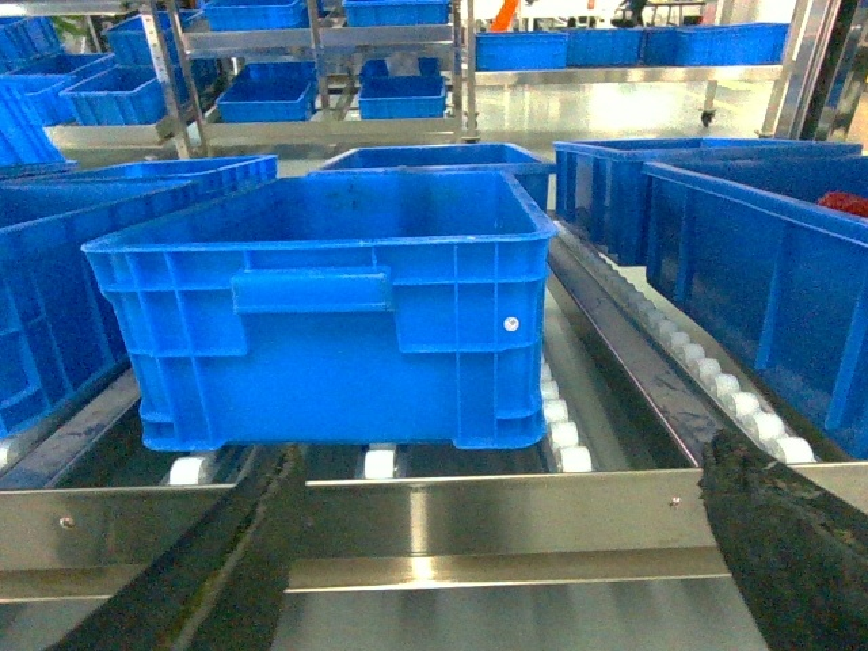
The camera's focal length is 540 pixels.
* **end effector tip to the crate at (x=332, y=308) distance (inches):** 10
